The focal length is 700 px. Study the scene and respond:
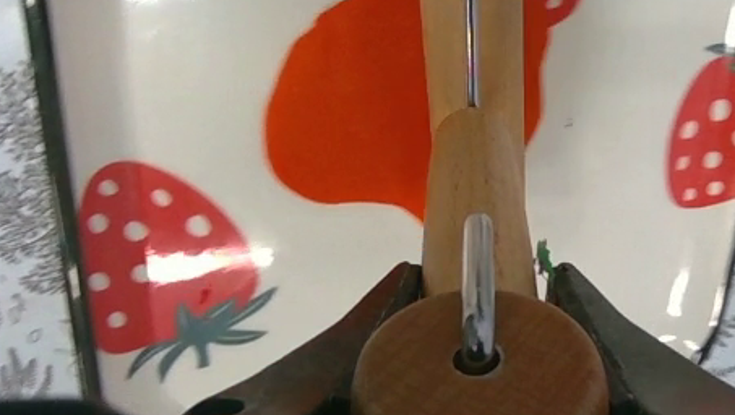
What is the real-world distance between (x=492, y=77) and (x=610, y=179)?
10.9 centimetres

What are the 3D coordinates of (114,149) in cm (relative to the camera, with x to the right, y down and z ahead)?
(-8.0, -1.9, 24.3)

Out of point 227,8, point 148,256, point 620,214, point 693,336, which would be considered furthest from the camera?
point 693,336

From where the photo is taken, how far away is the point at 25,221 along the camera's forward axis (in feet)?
0.824

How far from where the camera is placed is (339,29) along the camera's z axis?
238 mm

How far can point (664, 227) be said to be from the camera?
0.978 feet

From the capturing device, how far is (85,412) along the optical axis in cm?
3.7

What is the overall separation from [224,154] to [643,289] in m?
0.193

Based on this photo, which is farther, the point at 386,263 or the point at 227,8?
the point at 386,263

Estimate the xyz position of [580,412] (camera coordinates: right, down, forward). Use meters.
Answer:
(0.024, 0.023, 0.076)

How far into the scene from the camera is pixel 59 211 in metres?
0.251

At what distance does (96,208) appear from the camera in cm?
25.0

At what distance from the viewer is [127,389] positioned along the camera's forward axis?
0.279 metres

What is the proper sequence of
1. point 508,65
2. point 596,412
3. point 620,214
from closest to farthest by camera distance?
point 596,412 < point 508,65 < point 620,214

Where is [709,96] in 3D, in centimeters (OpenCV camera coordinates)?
(14.3, -4.7, 27.5)

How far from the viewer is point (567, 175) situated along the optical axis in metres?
0.277

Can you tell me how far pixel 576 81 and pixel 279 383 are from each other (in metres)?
0.208

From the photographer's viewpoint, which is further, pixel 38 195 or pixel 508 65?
pixel 38 195

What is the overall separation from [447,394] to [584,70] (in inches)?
8.11

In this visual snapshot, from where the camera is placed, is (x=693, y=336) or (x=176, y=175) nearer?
(x=176, y=175)

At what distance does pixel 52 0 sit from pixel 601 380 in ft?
0.663

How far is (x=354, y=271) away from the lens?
0.277 metres

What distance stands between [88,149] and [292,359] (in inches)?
6.71
